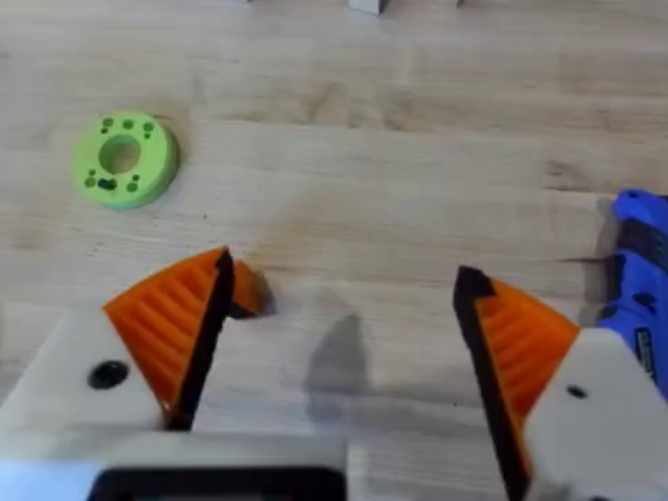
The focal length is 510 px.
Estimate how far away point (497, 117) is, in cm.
44.5
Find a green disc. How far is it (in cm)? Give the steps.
Position in the image: (125, 150)
Edge pixels: (73, 160), (176, 160)
Span in pixels = 176 - 73 = 103 px
True span ≈ 9.1 cm
Distance = focal length · true span / span in pixels = 510 · 9.1 / 103 = 45.1 cm
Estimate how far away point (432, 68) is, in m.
0.462
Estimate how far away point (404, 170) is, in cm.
43.8
